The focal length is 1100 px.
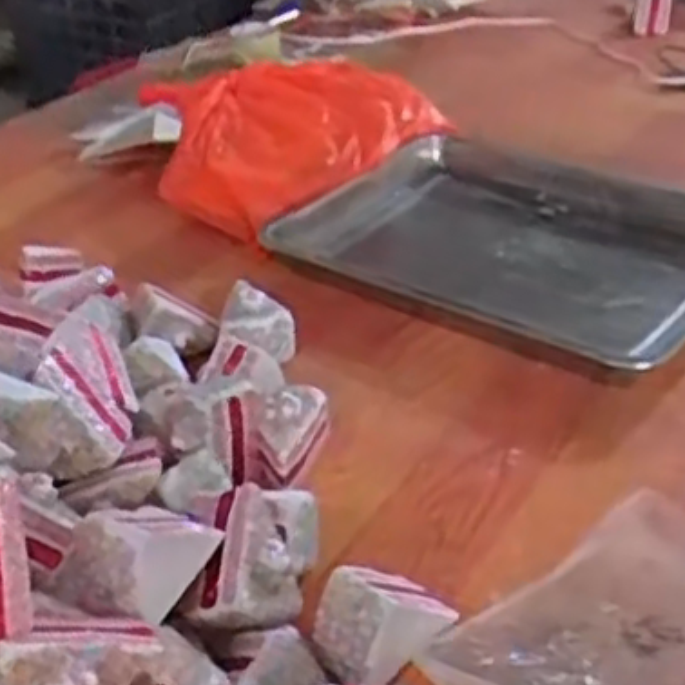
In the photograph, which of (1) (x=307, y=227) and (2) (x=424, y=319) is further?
(1) (x=307, y=227)

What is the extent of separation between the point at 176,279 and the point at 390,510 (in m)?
0.42

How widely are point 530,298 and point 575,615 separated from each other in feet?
1.40

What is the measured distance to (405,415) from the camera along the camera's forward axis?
3.083ft

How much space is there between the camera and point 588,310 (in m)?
1.09

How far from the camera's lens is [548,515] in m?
0.83

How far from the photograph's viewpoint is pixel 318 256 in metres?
1.14

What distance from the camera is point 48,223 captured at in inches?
49.56

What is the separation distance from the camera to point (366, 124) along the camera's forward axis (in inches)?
49.83

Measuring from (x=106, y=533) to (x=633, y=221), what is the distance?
74.2cm

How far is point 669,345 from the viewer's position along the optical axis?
984 millimetres

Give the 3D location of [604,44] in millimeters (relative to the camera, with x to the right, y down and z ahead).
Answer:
(401, -458, 1695)

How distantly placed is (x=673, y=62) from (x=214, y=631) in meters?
1.19

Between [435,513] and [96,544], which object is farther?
[435,513]

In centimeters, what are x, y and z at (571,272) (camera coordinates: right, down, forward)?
(23.3, -7.2, 113.6)

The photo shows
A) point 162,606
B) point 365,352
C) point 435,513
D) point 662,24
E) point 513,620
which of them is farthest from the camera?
point 662,24

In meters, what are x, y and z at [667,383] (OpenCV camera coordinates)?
(0.271, 0.033, 0.939)

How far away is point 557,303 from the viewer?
1099 millimetres

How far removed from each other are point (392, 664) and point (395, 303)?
433 mm

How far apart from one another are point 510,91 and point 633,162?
21.2 cm

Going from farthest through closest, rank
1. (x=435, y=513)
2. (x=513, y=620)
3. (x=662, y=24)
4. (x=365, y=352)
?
(x=662, y=24) → (x=365, y=352) → (x=435, y=513) → (x=513, y=620)

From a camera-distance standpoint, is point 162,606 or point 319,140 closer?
point 162,606

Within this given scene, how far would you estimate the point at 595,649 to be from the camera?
718 millimetres
